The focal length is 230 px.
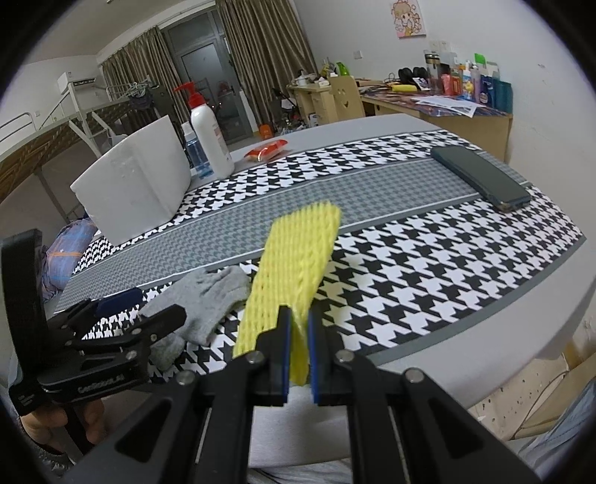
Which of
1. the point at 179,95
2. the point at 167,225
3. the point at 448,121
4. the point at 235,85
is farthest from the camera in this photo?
the point at 235,85

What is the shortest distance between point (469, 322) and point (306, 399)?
0.122 metres

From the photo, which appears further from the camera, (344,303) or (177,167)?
(177,167)

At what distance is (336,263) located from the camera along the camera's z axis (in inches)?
7.52

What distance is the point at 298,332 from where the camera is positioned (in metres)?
0.110

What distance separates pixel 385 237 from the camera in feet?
0.649

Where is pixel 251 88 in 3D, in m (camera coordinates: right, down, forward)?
(-0.730, -2.605, 2.841)

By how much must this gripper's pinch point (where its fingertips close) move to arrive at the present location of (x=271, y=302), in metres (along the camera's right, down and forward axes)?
(-0.017, -0.007, 0.007)

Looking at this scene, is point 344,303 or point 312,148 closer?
point 344,303

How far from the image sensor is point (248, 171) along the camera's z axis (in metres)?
0.389

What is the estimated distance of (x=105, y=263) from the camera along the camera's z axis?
0.317m

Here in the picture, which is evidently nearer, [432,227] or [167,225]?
[432,227]

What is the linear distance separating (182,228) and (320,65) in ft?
11.811

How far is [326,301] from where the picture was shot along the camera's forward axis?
168 mm

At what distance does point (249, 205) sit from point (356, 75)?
2387mm

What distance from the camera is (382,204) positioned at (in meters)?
0.233

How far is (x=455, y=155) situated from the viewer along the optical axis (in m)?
0.254

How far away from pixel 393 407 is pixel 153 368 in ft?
0.630

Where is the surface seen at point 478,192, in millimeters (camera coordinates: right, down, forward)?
(222, -76, 209)

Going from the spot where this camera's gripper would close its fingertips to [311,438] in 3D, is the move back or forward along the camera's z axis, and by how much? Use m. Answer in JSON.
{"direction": "back", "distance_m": 0.028}

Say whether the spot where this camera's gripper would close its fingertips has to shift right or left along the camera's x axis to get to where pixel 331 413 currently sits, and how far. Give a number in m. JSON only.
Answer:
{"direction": "right", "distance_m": 0.018}

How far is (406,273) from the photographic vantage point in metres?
0.165

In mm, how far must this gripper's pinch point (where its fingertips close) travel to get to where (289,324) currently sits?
32

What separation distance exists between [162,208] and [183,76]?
13.005 ft

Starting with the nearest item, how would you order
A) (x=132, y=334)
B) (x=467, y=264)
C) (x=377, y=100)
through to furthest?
(x=132, y=334)
(x=467, y=264)
(x=377, y=100)

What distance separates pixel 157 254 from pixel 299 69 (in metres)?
3.845

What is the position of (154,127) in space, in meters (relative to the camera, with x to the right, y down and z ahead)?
(-0.254, -0.223, 0.298)
